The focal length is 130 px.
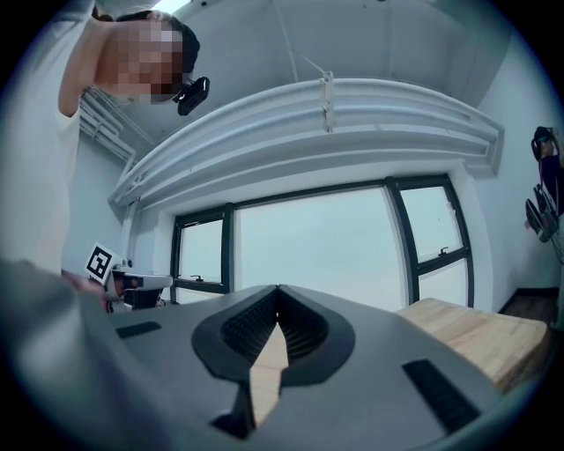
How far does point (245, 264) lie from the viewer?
1.304m

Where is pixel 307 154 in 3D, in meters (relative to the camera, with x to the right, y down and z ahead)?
(0.242, -0.572, 1.051)

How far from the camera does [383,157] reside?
86.8cm

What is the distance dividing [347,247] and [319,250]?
257mm

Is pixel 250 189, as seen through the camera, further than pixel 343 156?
Yes

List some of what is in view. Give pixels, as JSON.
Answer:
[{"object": "wide black-framed window", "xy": [316, 250]}, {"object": "wooden table", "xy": [476, 331]}]

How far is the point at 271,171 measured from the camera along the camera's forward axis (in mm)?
1092

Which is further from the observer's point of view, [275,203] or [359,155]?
[275,203]

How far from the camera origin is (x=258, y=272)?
1.245 meters

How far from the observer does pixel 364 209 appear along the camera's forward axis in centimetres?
115.3

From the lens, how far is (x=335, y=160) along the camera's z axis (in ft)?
3.184

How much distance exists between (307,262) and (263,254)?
0.436 m

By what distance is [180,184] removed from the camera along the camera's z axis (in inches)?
52.51

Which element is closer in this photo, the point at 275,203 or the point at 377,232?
the point at 377,232

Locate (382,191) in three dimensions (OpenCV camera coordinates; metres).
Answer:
(1.044, -0.304, 1.140)

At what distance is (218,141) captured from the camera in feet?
2.892

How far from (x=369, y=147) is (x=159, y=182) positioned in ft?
7.016

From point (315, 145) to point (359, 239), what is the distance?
910mm
